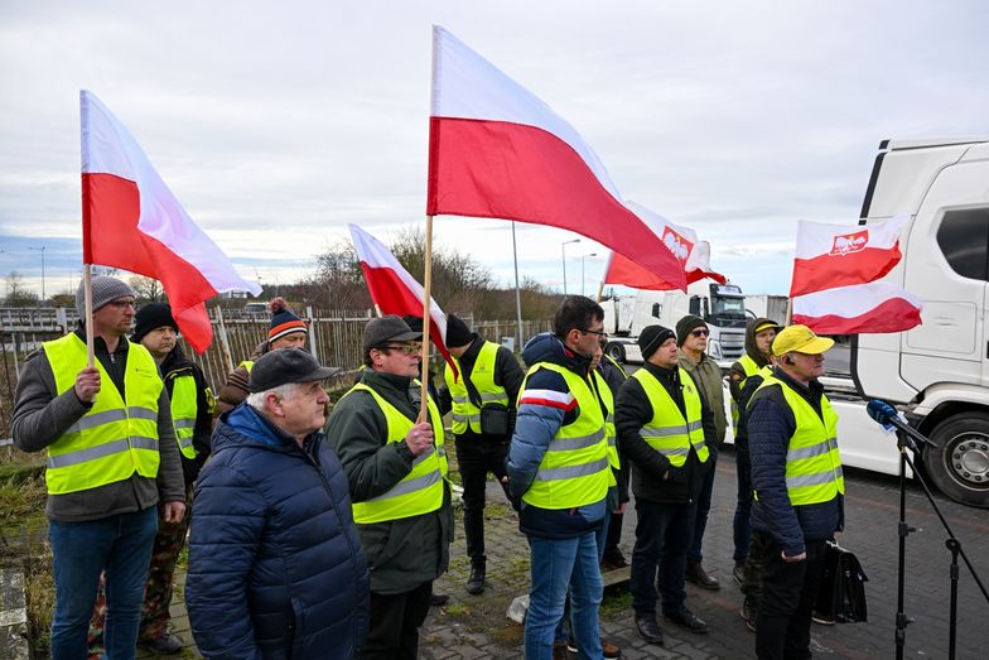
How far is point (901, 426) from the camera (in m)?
3.566
